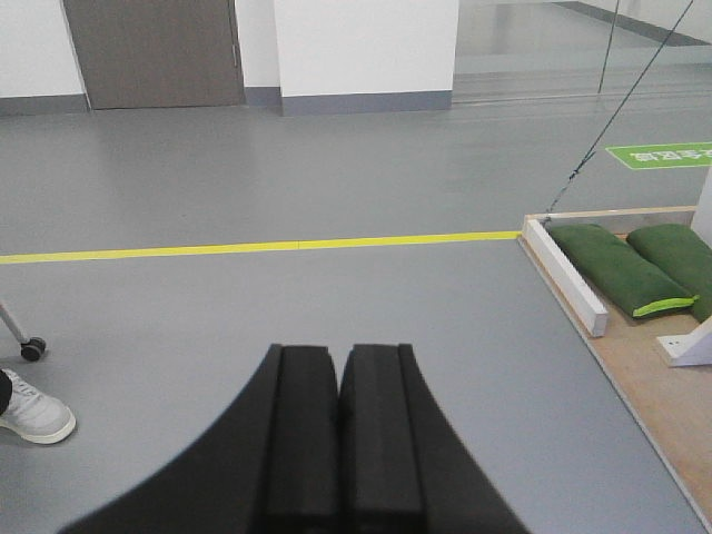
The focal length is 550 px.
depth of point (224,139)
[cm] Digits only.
279
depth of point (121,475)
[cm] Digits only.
113
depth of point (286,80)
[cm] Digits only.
299
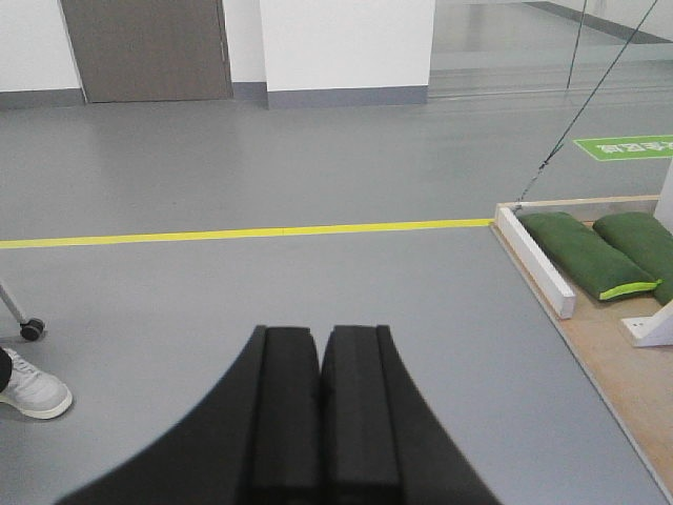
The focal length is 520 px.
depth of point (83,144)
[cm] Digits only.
271
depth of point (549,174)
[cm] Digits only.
224
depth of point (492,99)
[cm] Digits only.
308
